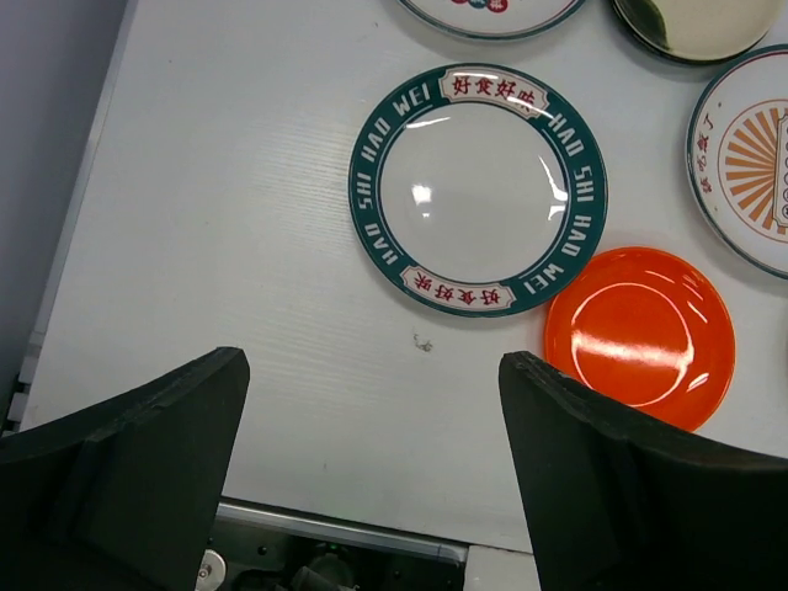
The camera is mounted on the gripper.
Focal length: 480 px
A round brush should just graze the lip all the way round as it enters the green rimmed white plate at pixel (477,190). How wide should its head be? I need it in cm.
18.7 cm
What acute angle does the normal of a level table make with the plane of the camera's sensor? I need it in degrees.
84°
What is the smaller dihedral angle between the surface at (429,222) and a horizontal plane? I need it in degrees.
1°
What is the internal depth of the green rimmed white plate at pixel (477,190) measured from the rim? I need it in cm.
1.8 cm
